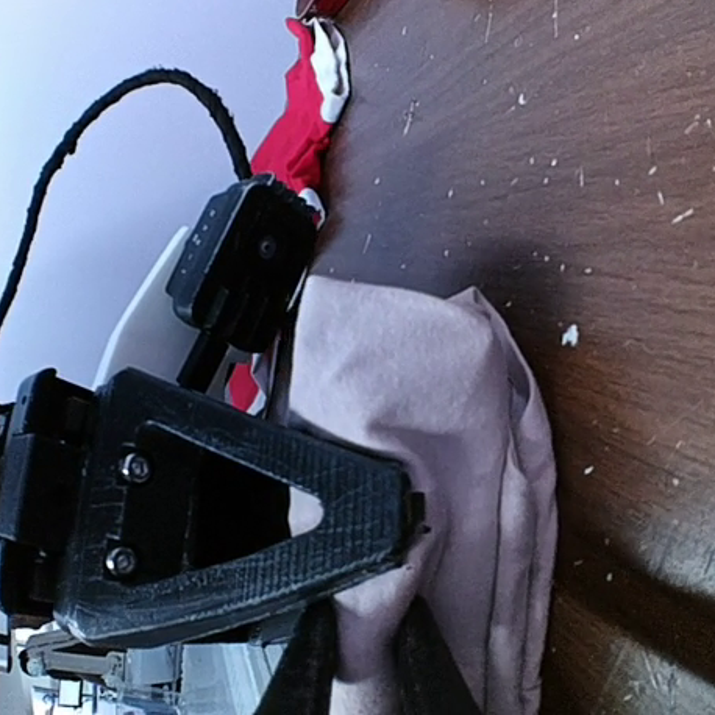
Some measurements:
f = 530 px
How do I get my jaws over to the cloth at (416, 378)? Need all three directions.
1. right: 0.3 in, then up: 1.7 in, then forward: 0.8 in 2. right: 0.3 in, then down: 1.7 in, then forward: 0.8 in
1
